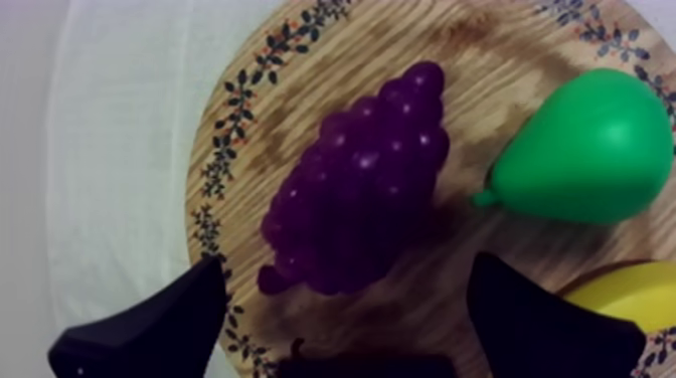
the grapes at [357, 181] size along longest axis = 12 centimeters
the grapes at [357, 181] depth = 16 centimeters
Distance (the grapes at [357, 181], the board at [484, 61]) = 10 centimeters
